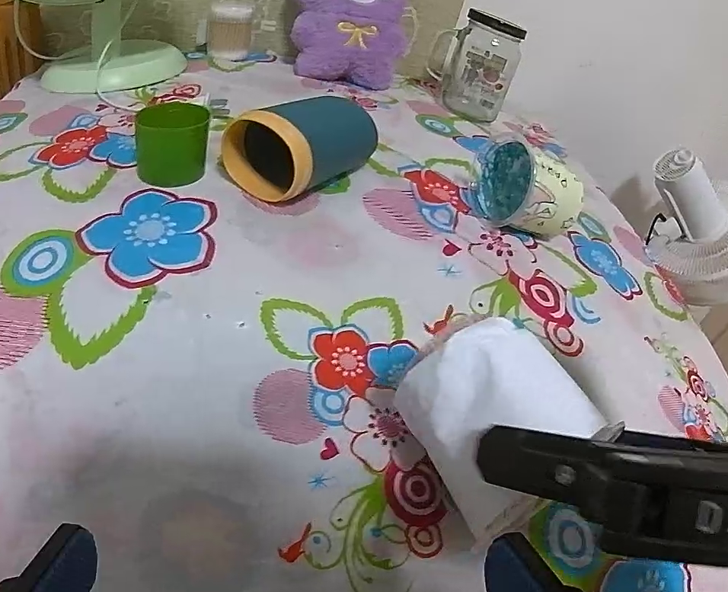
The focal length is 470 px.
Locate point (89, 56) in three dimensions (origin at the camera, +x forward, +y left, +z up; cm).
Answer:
(43.8, 30.2, 30.8)

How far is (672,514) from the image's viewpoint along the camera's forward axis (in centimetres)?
8.3

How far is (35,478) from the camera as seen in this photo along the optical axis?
0.459 feet

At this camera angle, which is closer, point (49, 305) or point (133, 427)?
point (133, 427)

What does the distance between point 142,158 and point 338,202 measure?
138 mm

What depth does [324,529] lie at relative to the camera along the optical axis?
0.162 metres

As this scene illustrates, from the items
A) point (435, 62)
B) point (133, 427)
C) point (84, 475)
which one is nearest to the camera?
point (84, 475)

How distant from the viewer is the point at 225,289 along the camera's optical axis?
9.41 inches

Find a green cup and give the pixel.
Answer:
(174,144)

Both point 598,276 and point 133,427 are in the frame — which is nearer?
point 133,427

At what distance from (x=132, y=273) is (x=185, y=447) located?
0.110 meters

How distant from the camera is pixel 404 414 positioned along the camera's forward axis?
0.187 meters

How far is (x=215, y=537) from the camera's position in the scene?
148 mm

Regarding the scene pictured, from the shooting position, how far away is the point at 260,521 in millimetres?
158

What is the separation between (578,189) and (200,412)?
12.84 inches

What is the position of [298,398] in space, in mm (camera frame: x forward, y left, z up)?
(202, 29, -45)

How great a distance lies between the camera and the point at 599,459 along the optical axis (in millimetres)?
106

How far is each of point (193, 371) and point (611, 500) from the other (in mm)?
173
